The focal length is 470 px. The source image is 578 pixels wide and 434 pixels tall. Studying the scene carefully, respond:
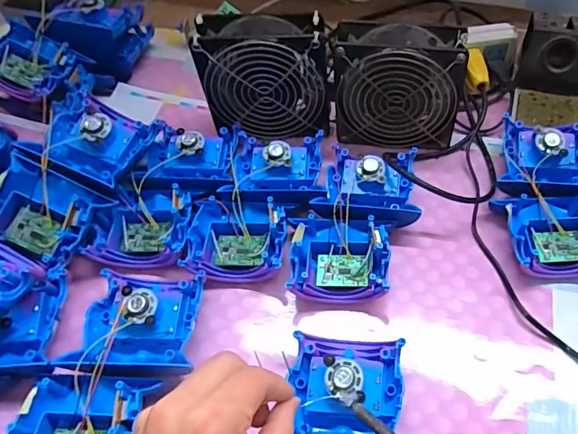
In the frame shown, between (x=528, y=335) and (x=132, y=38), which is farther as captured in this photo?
(x=132, y=38)

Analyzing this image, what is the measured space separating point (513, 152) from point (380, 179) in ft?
0.450

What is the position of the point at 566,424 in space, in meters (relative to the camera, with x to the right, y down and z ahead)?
(0.201, 0.150, 0.314)

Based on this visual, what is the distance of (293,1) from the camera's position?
63.4 cm

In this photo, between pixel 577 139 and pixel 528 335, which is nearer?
pixel 528 335

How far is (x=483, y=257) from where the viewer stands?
40.3 centimetres

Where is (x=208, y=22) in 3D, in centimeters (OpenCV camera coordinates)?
(-7.1, -18.0, 46.2)

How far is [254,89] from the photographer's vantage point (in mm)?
473

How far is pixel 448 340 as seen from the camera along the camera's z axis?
363mm

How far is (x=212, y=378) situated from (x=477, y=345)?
8.55 inches

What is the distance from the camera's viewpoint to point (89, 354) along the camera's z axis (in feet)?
1.156

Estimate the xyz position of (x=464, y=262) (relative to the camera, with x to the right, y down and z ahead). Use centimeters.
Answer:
(15.7, 4.1, 40.4)

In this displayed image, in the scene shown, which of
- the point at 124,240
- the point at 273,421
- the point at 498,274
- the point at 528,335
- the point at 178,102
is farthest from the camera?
the point at 178,102

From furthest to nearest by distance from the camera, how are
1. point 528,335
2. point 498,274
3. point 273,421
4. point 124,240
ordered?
point 124,240 > point 498,274 > point 528,335 > point 273,421

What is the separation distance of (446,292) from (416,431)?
0.118 metres

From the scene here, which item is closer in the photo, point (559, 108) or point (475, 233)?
point (475, 233)

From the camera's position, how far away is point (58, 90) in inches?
21.28

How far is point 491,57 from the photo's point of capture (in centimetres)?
52.3

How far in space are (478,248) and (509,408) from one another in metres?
0.141

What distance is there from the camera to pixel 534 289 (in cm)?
37.9

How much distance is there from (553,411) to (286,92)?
361 millimetres

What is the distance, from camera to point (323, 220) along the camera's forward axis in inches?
16.95

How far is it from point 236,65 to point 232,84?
23mm
